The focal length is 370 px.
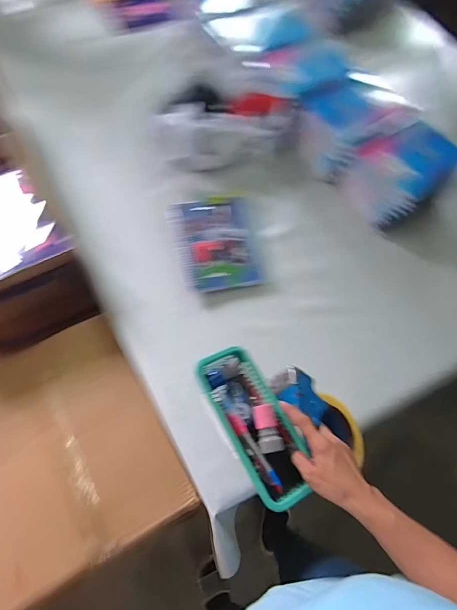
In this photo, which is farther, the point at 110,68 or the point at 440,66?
the point at 440,66

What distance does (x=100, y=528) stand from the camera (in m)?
0.604

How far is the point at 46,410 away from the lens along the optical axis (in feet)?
2.352

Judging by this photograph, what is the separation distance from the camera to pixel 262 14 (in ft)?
3.573

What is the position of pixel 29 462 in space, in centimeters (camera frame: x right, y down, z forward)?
(-36.8, 29.2, 67.4)

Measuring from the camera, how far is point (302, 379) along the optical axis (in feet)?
1.888

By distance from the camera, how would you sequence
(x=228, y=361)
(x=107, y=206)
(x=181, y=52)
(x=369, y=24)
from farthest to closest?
(x=369, y=24) > (x=181, y=52) > (x=107, y=206) > (x=228, y=361)

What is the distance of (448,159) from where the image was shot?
86.8 centimetres

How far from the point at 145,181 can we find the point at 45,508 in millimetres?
682

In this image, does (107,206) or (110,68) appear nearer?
(107,206)

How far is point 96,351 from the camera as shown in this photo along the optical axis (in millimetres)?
818

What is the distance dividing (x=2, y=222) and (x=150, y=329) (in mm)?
824

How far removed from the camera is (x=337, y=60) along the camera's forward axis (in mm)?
911

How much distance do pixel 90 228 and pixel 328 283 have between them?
502 mm

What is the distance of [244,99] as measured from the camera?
926 millimetres

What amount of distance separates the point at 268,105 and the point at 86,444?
855 millimetres

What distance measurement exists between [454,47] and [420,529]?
1535mm

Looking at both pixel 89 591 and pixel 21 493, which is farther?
pixel 89 591

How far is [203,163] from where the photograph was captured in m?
0.895

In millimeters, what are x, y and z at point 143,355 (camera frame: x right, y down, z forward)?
(-161, 99, 704)

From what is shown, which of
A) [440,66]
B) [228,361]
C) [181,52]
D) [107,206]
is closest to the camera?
[228,361]

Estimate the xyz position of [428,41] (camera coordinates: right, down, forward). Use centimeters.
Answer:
(70.7, -92.0, 138.6)

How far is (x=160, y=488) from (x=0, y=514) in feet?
0.961
